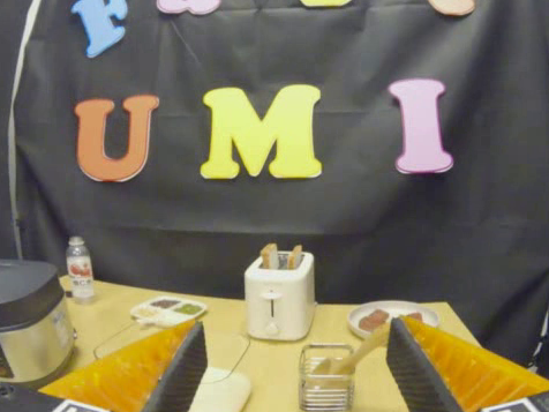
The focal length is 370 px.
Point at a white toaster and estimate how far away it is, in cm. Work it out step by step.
Position in the image: (279, 286)
Edges: (245, 296), (314, 296)
Size in pixels = 314 - 245 = 69 px
Actual size ≈ 14.0 cm
Distance = focal length · actual size / size in pixels = 370 · 14.0 / 69 = 75.1 cm
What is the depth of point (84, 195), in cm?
108.6
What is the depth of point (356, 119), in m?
1.032
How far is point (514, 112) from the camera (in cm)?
94.7
